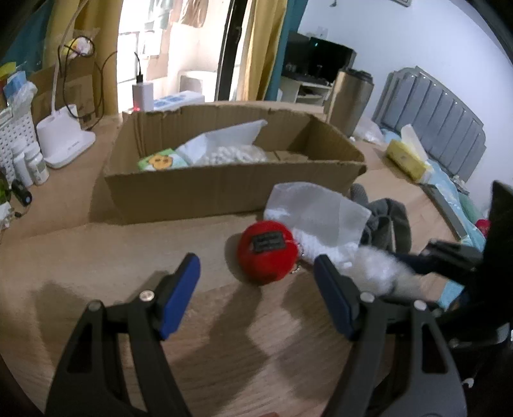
What distance separates the steel tumbler at (351, 96) from the camera? 33.1 centimetres
What's the minimum gripper opening that fits around the red plush ball at (268, 253)? 4.8 centimetres
Of the cardboard box at (224, 189) and the yellow tissue pack at (406, 157), which sits deeper in the scene? the yellow tissue pack
